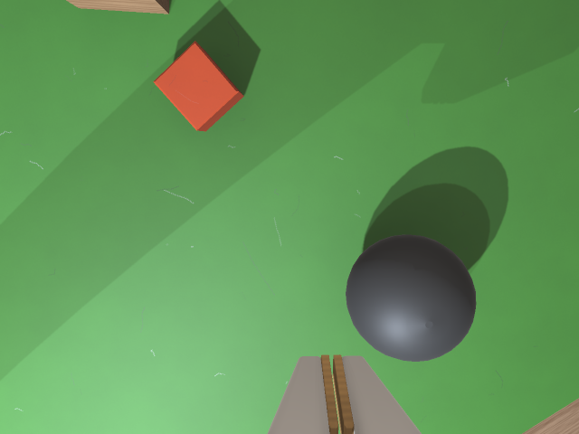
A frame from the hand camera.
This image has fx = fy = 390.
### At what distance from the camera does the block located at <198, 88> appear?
The block located at <198, 88> has a depth from the camera of 20.0 centimeters.

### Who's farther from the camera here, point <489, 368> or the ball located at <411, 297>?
Of point <489, 368> and the ball located at <411, 297>, the one with the larger depth is point <489, 368>.

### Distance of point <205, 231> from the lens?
The scene depth at point <205, 231> is 23.9 centimeters.

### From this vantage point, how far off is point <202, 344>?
The camera sees point <202, 344> at a depth of 25.4 centimeters.

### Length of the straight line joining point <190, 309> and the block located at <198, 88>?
From point <190, 309> to the block located at <198, 88> it is 13.6 centimeters.

